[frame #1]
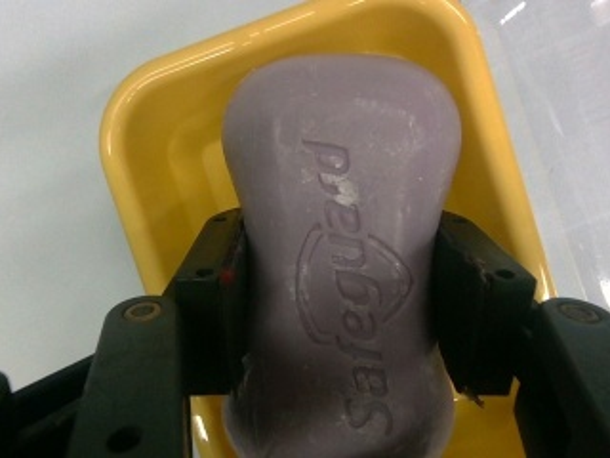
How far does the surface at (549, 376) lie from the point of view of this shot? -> I'd say 6.3 centimeters.
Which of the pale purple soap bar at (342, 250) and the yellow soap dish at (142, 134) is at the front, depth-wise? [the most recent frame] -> The pale purple soap bar sits closer.
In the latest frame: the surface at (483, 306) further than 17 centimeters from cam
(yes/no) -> No
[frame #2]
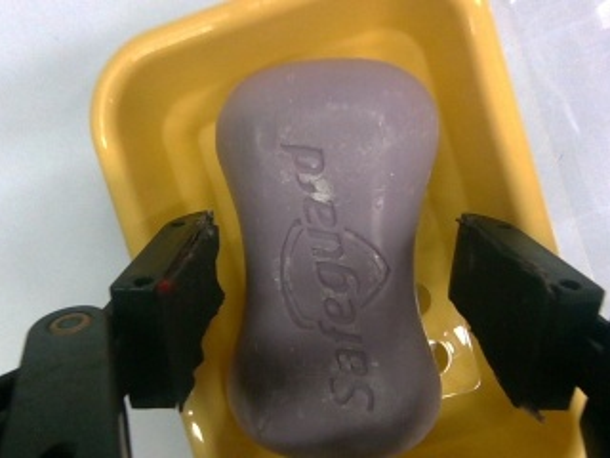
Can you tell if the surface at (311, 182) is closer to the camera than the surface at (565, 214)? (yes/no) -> Yes
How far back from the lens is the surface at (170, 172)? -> The depth is 10.9 centimeters.
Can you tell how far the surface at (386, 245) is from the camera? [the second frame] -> Close to 7.8 centimeters.
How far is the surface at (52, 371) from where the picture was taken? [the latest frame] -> 5.3 centimeters or so.
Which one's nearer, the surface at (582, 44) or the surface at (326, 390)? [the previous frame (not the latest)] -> the surface at (326, 390)
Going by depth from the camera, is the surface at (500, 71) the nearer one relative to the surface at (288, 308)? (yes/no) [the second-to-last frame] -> No
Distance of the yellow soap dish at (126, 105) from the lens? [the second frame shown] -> 9.4 centimeters, roughly.
